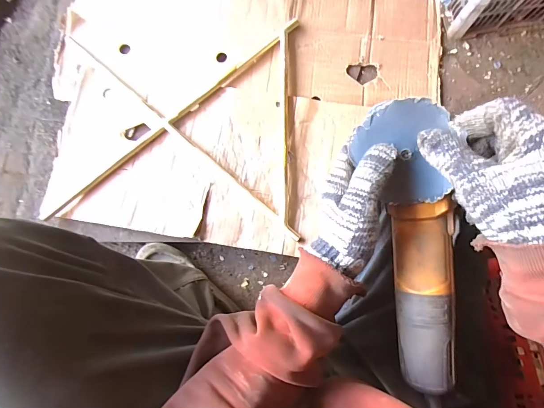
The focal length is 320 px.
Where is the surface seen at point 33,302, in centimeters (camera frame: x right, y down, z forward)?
(-18.2, 7.5, 24.4)

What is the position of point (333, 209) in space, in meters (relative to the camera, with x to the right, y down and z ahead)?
(0.058, 0.005, 0.297)

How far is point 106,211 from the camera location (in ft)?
2.101

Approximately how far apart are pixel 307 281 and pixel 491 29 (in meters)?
0.735

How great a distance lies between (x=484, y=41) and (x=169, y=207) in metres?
0.761

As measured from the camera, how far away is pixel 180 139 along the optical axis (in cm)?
65.5

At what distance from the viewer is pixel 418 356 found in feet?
1.069

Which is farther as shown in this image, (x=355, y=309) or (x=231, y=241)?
(x=231, y=241)

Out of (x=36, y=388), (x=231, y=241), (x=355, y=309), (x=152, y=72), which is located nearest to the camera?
(x=36, y=388)

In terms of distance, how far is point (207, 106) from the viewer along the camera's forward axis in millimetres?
670

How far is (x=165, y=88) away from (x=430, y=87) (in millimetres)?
566

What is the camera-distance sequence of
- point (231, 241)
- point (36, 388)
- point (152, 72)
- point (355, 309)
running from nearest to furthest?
point (36, 388) < point (355, 309) < point (231, 241) < point (152, 72)

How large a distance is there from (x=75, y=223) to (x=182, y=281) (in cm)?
29.1

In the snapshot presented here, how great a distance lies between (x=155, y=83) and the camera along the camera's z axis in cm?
67.8

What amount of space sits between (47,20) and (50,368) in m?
0.812

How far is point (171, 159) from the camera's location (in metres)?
0.653

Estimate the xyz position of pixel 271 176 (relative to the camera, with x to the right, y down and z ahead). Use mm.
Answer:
(-1, -56, 649)

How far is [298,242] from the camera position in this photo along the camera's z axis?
62.1 centimetres

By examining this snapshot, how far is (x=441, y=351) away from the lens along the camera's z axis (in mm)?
317

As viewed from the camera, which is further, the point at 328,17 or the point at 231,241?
the point at 328,17

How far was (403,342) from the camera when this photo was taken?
33.9cm

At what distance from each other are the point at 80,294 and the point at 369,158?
277 mm

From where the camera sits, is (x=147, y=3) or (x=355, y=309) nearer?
(x=355, y=309)
